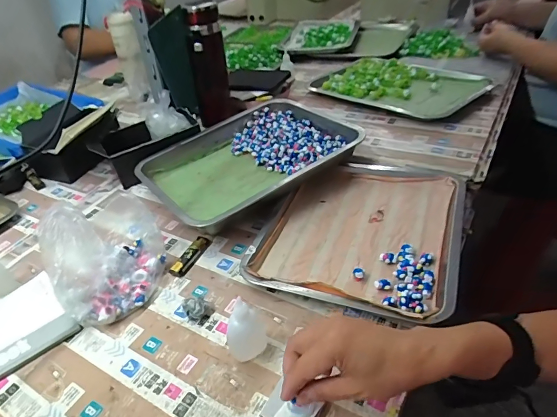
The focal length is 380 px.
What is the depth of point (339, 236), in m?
0.542
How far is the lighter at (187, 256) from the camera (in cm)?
56.6
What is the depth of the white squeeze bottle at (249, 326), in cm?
42.4
